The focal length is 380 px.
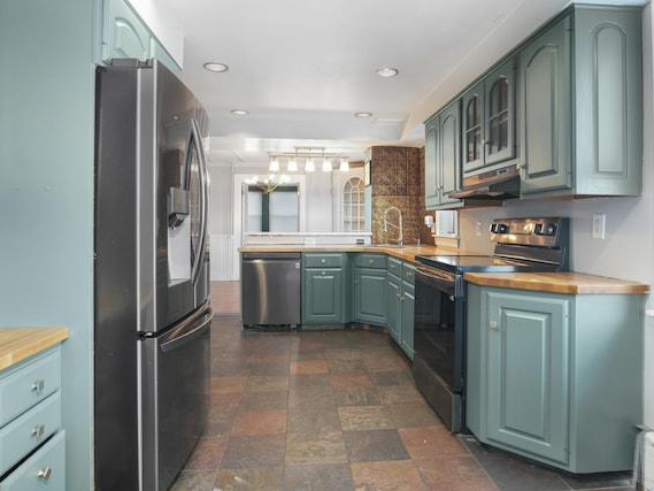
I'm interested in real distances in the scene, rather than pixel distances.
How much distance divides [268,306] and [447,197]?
213 cm

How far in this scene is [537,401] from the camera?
1716 millimetres

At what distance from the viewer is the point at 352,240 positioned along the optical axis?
4.71 m

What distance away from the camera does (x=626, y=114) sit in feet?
5.60

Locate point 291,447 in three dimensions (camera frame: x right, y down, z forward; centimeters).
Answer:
(-18, 102, 192)

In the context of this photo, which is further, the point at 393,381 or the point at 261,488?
the point at 393,381

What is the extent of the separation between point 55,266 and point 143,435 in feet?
2.25

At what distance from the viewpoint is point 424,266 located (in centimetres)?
244

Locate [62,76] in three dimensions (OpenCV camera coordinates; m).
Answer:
(-0.91, -0.58, 1.30)

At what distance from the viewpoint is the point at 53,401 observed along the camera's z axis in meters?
1.23

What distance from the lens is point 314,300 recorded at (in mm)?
4061

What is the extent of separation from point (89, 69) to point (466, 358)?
2090 millimetres

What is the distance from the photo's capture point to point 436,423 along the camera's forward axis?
7.11 ft

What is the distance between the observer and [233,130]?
13.8 ft

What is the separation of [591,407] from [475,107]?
6.23 ft

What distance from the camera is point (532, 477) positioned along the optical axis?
1712mm

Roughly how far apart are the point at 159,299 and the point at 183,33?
1691mm

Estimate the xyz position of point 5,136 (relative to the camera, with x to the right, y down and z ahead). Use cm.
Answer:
(-110, -37, 129)

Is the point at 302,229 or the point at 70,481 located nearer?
the point at 70,481

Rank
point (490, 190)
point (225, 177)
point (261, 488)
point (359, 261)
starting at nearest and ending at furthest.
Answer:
point (261, 488), point (490, 190), point (359, 261), point (225, 177)

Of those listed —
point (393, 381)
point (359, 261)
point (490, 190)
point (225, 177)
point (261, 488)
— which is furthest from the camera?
point (225, 177)

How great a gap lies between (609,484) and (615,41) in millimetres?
1945

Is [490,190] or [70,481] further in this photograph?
[490,190]
